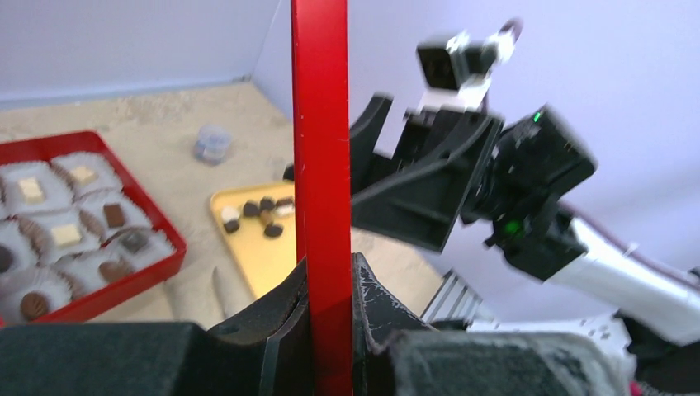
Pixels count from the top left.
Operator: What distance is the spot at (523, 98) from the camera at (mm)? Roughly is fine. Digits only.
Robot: 633
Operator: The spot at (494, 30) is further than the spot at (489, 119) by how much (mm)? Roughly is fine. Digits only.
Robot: 394
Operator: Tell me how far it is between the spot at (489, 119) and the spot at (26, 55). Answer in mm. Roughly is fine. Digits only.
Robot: 703
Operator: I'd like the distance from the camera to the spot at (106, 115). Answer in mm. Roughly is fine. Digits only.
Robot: 636
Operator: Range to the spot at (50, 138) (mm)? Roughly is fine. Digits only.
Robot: 495
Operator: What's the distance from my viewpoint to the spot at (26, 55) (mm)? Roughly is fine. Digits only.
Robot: 549
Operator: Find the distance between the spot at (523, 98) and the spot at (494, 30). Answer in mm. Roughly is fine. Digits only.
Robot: 131
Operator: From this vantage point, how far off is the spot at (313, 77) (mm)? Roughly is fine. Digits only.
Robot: 82
